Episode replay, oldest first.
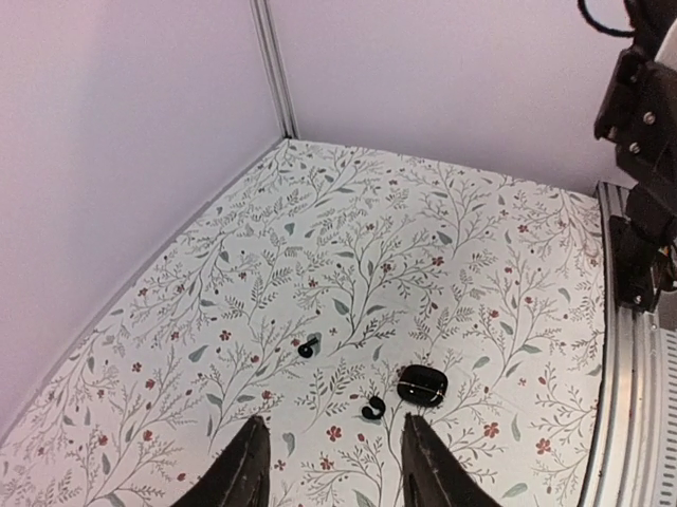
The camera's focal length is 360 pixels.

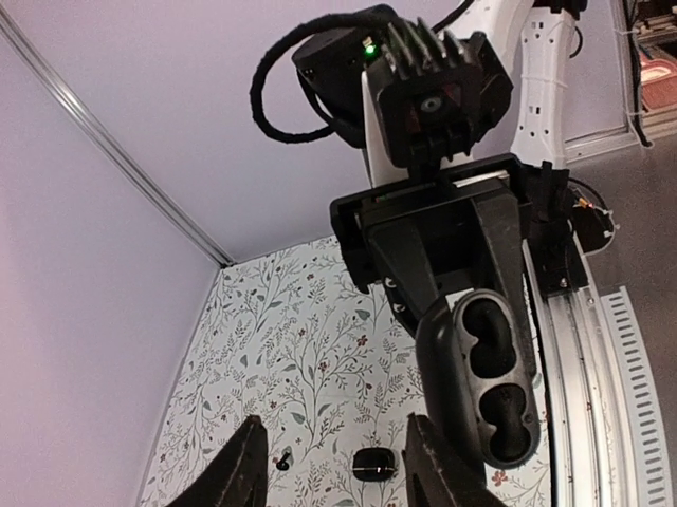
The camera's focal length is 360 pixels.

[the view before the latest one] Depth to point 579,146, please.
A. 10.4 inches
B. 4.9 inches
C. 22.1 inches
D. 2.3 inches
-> C
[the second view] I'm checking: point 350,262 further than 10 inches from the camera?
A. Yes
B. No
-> B
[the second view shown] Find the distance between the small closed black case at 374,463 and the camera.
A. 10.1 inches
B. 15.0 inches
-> B
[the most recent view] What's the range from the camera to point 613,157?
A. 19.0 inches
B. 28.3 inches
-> A
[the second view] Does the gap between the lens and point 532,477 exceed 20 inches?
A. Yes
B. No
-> B
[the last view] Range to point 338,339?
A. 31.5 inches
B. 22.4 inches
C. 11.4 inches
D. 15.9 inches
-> B
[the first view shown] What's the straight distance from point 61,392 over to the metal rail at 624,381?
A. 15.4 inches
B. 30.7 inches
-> B
